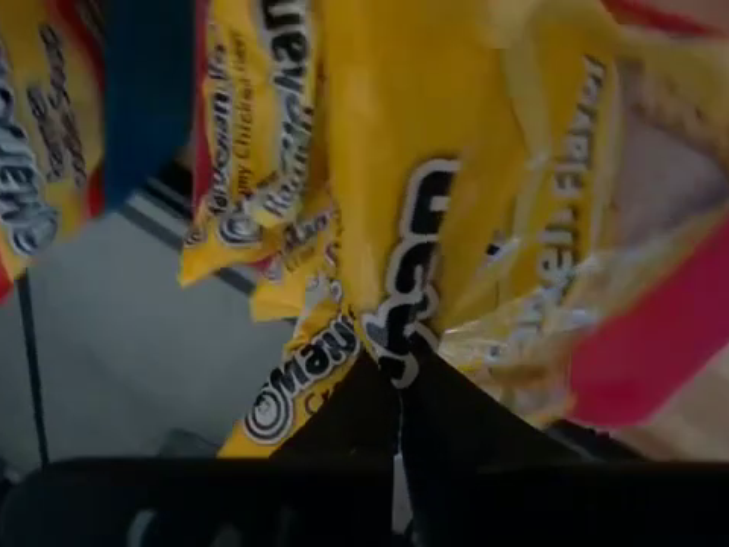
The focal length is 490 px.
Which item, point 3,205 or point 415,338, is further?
point 3,205

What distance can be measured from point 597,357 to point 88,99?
0.762 feet

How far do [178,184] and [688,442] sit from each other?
0.285 meters

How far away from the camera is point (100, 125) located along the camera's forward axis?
18.6 centimetres

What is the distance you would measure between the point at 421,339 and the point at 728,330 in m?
0.168

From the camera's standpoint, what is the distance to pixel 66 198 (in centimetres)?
19.0

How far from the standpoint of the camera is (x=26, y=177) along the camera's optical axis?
0.565 ft

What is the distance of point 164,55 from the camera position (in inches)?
7.90

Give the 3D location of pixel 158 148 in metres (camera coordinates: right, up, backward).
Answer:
(-0.095, 0.058, -0.224)

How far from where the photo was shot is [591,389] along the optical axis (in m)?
0.231

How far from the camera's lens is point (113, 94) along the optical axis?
185 millimetres

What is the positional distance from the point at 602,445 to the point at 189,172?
25.8 centimetres

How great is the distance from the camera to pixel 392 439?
0.209ft

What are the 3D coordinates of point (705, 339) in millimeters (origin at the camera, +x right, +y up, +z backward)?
(139, -27, -200)

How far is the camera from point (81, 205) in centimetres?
19.9

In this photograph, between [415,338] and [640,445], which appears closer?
[415,338]

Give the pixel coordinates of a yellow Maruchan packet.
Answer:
(441, 195)

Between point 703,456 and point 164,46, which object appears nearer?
point 164,46
